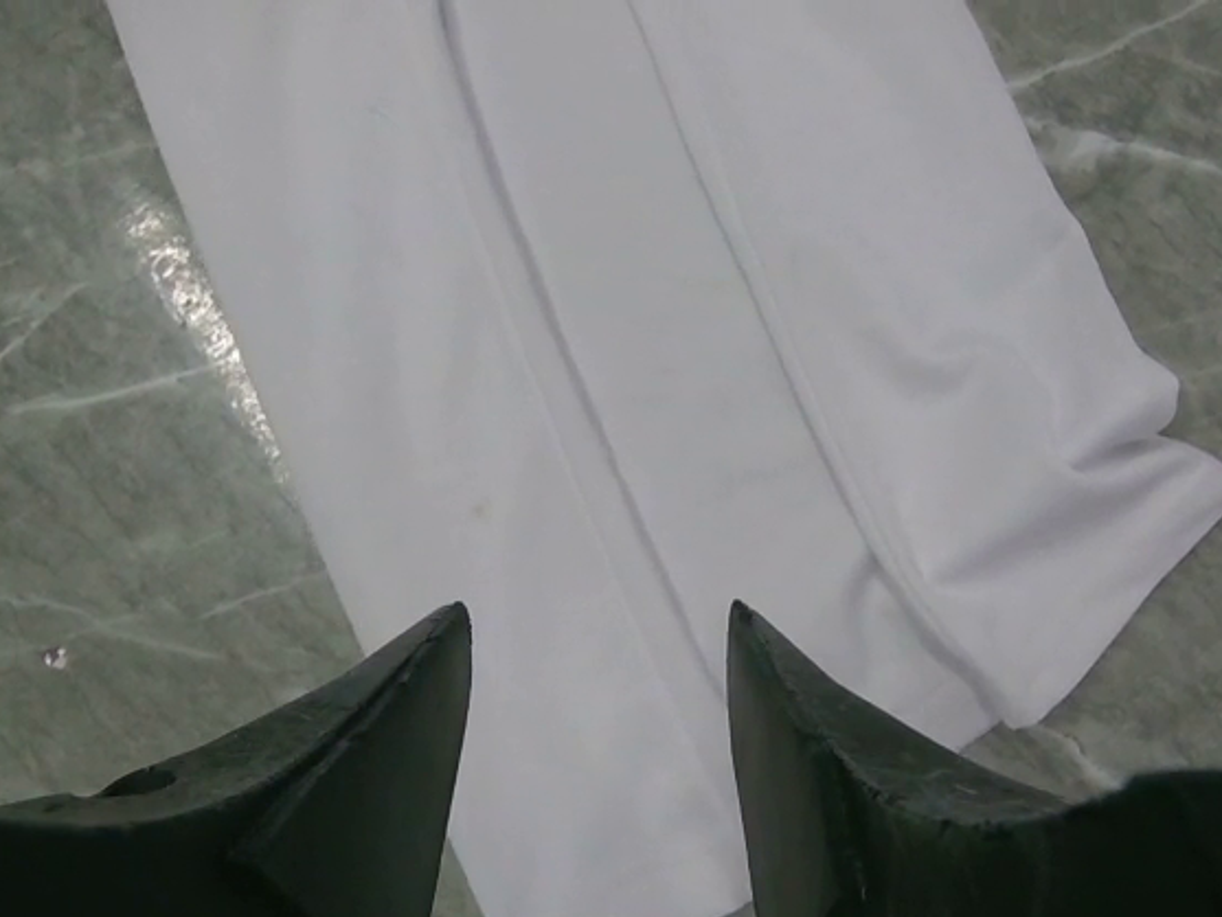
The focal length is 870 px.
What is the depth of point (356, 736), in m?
0.090
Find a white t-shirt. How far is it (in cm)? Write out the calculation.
Position in the image: (630, 330)
Edges: (304, 514), (1050, 178)
Apparent span = sqrt((1050 - 304)^2 + (514 - 178)^2) = 818 px
Actual span ≈ 25.6 cm
Distance from the camera = focal length * actual span / apparent span = 870 * 25.6 / 818 = 27.2 cm
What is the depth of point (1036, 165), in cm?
26.6
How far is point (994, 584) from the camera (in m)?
0.262
